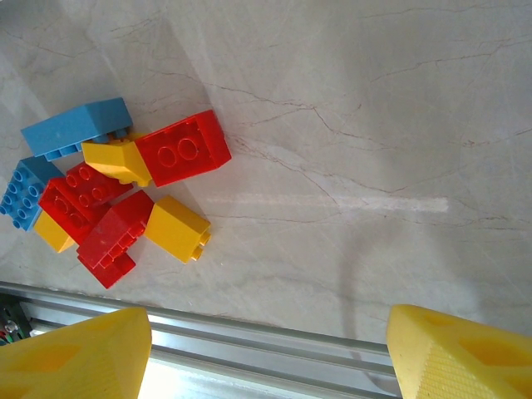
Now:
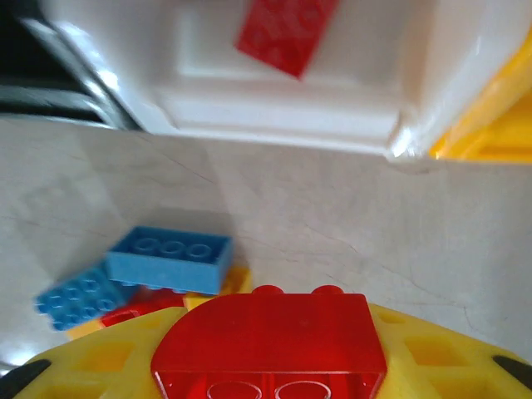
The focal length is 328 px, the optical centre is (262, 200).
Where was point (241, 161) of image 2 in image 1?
[79, 24]
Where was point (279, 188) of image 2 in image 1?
[113, 37]
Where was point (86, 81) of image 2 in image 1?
out of view
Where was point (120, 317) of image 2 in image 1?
[46, 199]
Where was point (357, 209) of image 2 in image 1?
[175, 31]
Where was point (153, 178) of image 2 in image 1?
[36, 69]
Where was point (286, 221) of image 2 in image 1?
[131, 69]
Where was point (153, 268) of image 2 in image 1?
[32, 132]
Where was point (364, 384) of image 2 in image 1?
on the gripper
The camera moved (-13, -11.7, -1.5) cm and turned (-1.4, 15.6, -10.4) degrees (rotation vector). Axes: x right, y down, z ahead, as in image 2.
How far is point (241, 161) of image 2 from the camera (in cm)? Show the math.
Same point in image 1: (79, 24)
Lens distortion: small
Corrected for the turn = (79, 24) rotated by (1.4, -15.6, 10.4) degrees = (-19, -72)
Parallax in x = -19 − 241 = -260 px
Pixels from centre = -19 − 262 = -281 px
Depth = (focal length × move right − pixels from centre × move ahead) / parallax = (328 × (-13) − (-281) × (-1.5)) / (-260) = (-4264 − 421.5) / (-260) = -4685.5 / (-260) = 18.0 cm
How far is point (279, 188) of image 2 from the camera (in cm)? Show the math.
Same point in image 1: (113, 37)
Lens distortion: small
Corrected for the turn = (113, 37) rotated by (1.4, -15.6, 10.4) degrees = (26, -41)
Parallax in x = 26 − 279 = -253 px
Pixels from centre = 26 − 262 = -236 px
Depth = (focal length × move right − pixels from centre × move ahead) / parallax = (328 × (-13) − (-236) × (-1.5)) / (-253) = (-4264 − 354) / (-253) = -4618 / (-253) = 18.3 cm
